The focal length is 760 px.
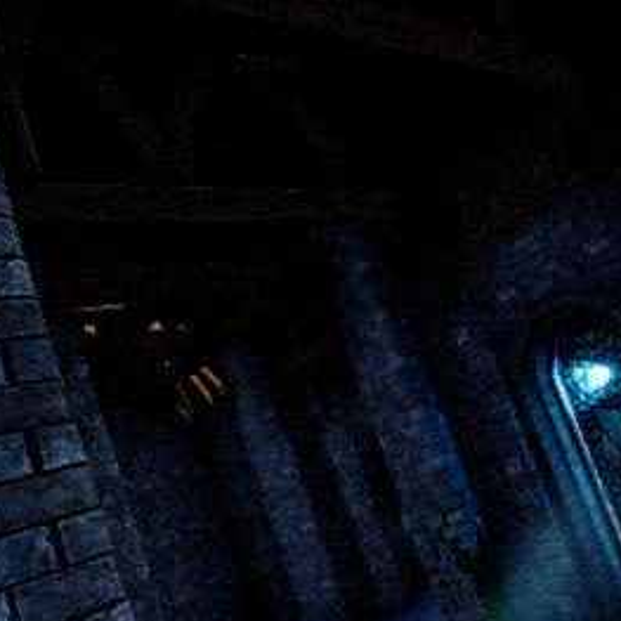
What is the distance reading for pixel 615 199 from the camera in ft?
28.9

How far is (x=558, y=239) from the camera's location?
9402 millimetres

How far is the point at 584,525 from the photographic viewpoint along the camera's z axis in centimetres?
926

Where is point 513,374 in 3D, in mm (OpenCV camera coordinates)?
(2783, 900, 10060)

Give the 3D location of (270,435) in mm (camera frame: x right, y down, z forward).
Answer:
(-969, 3265, 19217)

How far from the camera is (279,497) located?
18.7m

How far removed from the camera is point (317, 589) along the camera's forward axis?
18187 millimetres

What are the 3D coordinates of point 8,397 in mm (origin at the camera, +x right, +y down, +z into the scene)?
(-1246, 379, 3228)

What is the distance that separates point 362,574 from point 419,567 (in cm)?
184

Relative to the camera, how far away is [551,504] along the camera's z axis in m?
9.77

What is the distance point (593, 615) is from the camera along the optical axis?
941 cm

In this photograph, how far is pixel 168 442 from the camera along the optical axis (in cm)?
2120

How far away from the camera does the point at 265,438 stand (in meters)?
19.1

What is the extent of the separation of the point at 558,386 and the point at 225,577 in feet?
44.5

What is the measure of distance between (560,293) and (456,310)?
5.36ft
